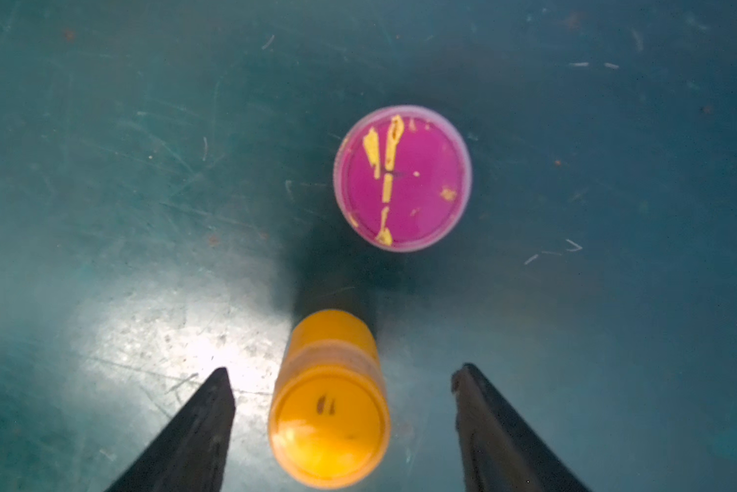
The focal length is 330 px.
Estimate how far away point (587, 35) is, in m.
0.112
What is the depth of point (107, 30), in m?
0.109
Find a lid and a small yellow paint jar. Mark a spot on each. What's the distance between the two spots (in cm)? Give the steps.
Lid: pixel (403, 161), depth ~ 8.1 cm
Small yellow paint jar: pixel (328, 420), depth ~ 8.5 cm
Offset across the image ~ 6.4 cm
Depth offset = 8.5 - 8.1 = 0.4 cm
Distance = sqrt(offset across the image**2 + depth offset**2) = sqrt(6.4**2 + 0.4**2) = 6.4 cm
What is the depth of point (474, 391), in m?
0.085
